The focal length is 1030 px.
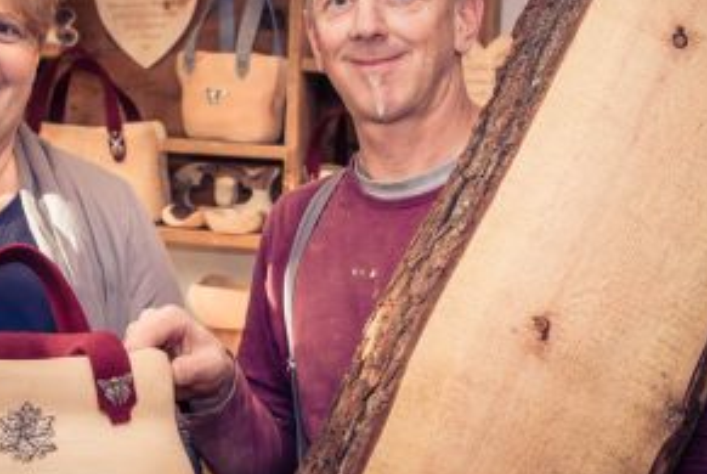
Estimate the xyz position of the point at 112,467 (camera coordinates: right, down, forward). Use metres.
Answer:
(-0.26, 0.25, 1.10)

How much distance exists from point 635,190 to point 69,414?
2.28ft

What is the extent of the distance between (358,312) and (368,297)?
24 mm

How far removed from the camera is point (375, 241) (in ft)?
4.68

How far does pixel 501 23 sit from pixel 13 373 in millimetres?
2861

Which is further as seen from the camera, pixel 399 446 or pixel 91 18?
pixel 91 18

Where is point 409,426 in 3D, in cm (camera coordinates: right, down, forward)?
(6, 22, 118)

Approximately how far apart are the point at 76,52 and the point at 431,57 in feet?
6.92

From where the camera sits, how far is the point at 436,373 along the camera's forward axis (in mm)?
1190

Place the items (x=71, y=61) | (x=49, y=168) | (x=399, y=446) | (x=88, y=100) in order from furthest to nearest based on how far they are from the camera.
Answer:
(x=88, y=100), (x=71, y=61), (x=49, y=168), (x=399, y=446)

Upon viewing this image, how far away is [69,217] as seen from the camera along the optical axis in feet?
4.50

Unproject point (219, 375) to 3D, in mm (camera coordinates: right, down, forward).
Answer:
(-170, 176, 1288)

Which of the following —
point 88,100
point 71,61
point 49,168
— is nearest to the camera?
point 49,168

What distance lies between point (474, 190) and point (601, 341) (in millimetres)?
225

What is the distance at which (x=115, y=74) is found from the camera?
3838mm

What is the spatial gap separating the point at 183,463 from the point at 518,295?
0.43 metres

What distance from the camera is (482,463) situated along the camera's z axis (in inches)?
46.7

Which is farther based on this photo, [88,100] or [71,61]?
[88,100]

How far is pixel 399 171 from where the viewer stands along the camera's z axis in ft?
4.79

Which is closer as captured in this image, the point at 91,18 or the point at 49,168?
the point at 49,168

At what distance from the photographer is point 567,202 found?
122cm

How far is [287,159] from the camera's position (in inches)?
135

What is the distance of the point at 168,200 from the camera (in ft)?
11.3
